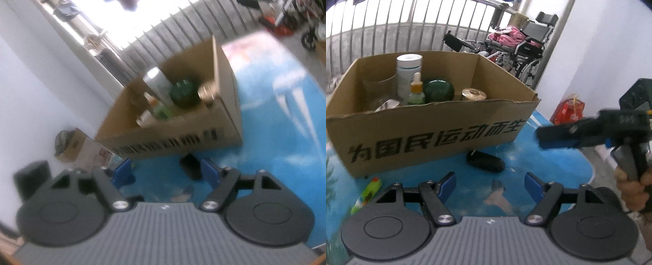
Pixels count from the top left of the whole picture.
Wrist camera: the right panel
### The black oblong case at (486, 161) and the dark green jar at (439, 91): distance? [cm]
Approximately 16.8 centimetres.

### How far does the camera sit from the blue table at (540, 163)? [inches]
Approximately 11.3 inches.

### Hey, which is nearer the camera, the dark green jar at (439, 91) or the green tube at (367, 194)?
The green tube.

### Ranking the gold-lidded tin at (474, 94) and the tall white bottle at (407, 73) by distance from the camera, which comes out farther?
The gold-lidded tin.

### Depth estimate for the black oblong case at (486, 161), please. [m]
Approximately 0.235 metres.

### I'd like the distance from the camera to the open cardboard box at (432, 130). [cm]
Approximately 17.2 centimetres.

